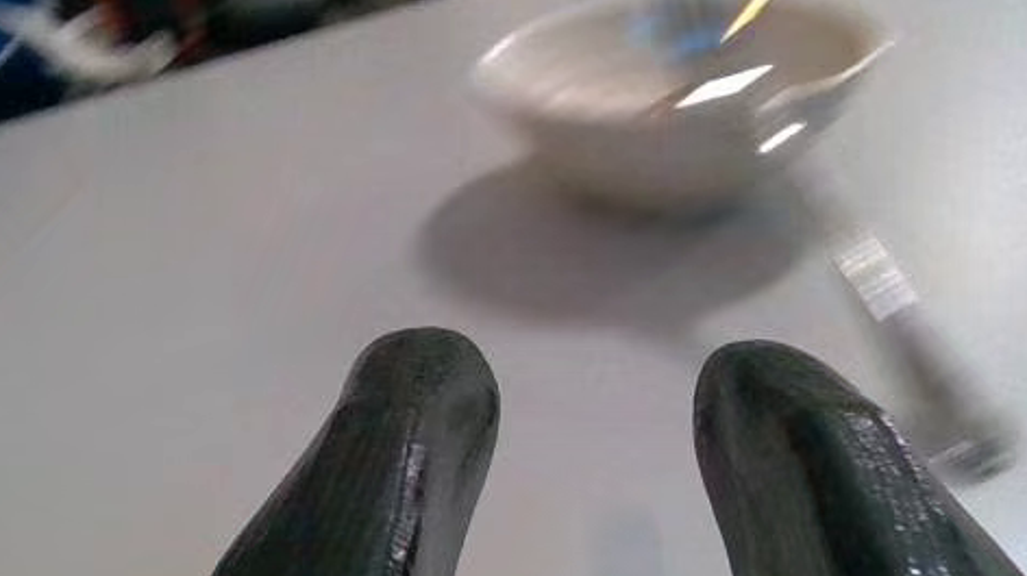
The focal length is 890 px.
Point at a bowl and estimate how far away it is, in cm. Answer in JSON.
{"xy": [582, 79], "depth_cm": 40.5}
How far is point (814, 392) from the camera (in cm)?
8.1
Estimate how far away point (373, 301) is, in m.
0.335
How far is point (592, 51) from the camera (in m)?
0.408
